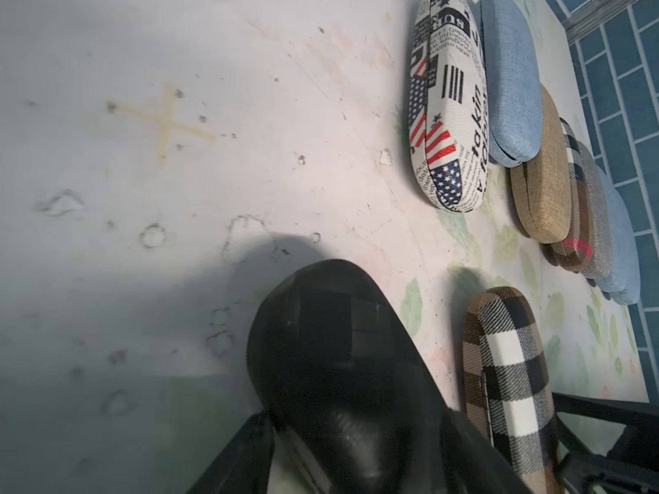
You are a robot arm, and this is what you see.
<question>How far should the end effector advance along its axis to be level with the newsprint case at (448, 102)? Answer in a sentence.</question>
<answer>The approach depth from the fingertips to the newsprint case at (448, 102) is about 122 millimetres.</answer>
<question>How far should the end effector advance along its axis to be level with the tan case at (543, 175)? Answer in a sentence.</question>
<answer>The approach depth from the fingertips to the tan case at (543, 175) is about 187 millimetres.</answer>
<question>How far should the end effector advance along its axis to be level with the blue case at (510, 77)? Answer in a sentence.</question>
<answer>The approach depth from the fingertips to the blue case at (510, 77) is about 202 millimetres.</answer>
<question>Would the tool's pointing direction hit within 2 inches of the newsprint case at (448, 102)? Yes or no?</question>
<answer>No.</answer>
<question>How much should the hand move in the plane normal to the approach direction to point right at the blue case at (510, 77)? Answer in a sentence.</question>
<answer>In the end effector's frame, pointing the fingers straight at the blue case at (510, 77) calls for a shift of 123 millimetres right and 98 millimetres up.</answer>
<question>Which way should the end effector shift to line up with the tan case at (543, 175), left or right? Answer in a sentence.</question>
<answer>Relative to my fingers, the tan case at (543, 175) is on my right.</answer>
